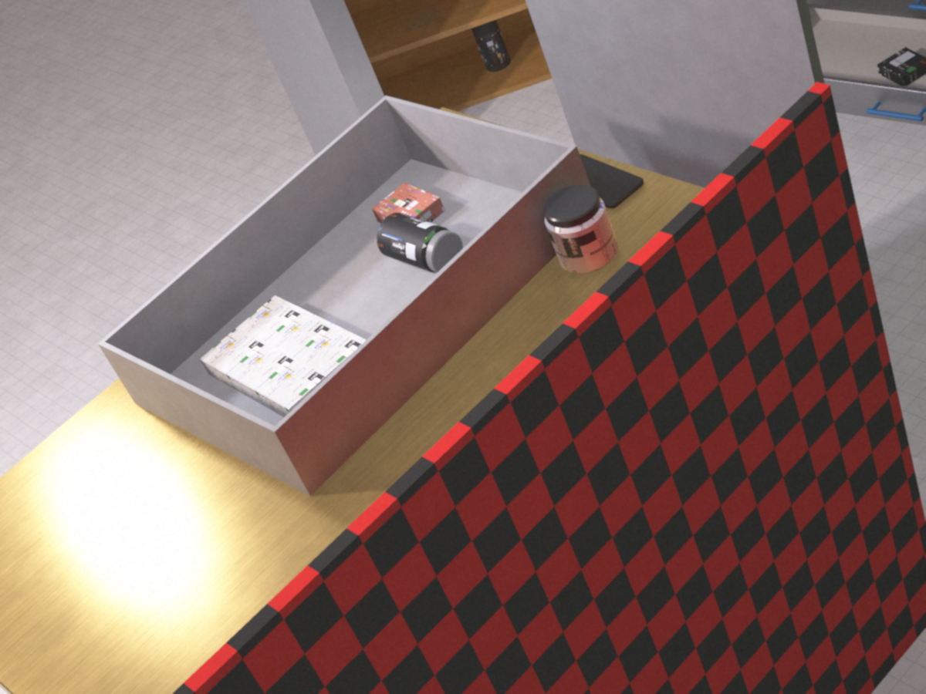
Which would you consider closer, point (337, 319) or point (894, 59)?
point (337, 319)

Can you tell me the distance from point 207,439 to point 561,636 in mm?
585

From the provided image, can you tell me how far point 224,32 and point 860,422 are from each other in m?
3.12

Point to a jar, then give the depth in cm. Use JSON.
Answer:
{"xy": [579, 229], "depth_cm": 224.9}

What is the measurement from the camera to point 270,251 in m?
2.50

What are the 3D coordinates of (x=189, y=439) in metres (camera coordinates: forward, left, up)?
(2.315, 0.377, -0.128)

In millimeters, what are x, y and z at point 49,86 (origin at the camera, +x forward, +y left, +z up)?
(5097, 1257, 791)

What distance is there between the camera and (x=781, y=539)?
2.29 meters

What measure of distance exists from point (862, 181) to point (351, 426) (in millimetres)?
1732

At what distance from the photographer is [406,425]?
2191 millimetres

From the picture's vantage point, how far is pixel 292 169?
4.29 m

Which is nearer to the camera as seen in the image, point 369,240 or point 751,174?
point 751,174

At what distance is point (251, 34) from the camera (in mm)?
4919

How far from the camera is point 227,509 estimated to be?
2183mm

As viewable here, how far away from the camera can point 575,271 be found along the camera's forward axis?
2301mm

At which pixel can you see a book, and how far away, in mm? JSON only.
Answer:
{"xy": [280, 355], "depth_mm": 2332}

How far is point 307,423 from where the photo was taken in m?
2.11

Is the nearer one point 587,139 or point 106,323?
point 587,139

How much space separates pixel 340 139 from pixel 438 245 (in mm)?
291
